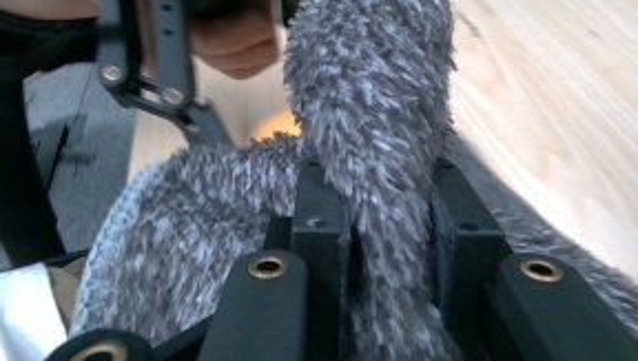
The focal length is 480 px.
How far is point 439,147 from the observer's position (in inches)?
3.73

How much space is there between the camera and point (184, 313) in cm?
8.0

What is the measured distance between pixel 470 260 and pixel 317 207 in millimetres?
25

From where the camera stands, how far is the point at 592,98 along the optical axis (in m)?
0.304

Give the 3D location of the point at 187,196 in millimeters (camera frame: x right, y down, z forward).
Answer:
(-25, 3, 94)

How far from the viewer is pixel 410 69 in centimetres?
8.9

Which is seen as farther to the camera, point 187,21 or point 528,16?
point 528,16

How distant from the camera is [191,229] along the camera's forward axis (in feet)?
0.287

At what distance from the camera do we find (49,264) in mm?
396

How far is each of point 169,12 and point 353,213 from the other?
4.86 inches

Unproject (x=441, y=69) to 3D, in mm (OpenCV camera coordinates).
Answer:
(24, -22, 94)

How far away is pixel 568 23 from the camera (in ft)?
1.200

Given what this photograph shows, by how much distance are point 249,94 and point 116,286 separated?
28.0cm

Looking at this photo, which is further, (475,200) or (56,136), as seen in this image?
(56,136)

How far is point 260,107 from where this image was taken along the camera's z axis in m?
0.338

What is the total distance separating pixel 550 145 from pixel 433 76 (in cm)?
22.2

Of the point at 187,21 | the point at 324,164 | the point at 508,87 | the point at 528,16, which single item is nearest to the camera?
the point at 324,164

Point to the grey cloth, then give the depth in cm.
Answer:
[368, 76], 8.7 cm
